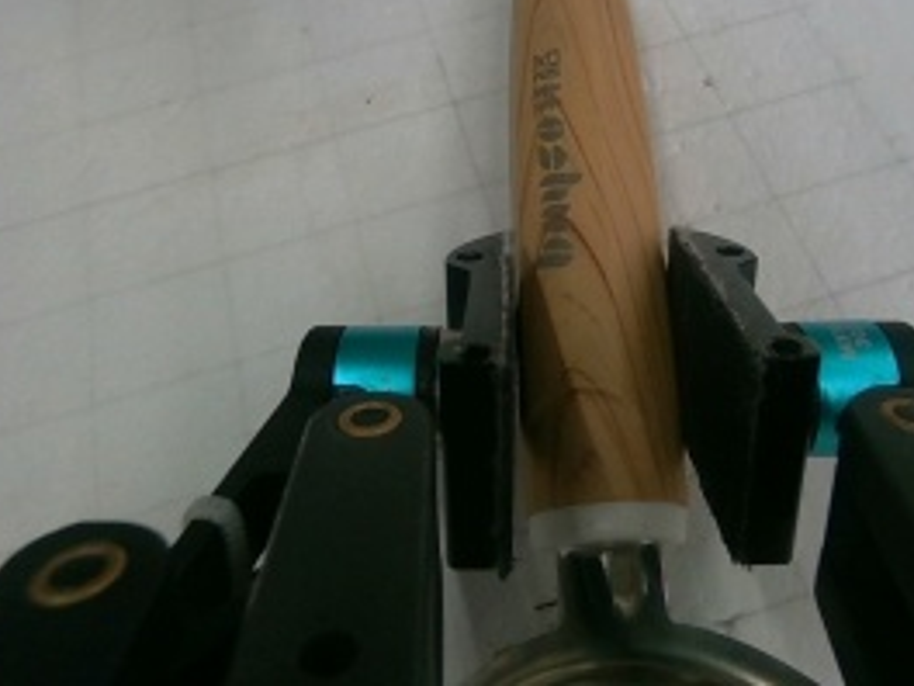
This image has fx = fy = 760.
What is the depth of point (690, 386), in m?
0.085
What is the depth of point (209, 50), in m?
0.156
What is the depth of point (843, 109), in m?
0.138
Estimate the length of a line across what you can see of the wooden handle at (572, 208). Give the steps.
Physical size ≈ 1.8 cm
Opposite edges: (513, 212), (654, 203)
Apparent size = √((654 - 513)² + (212 - 203)²) = 141 px
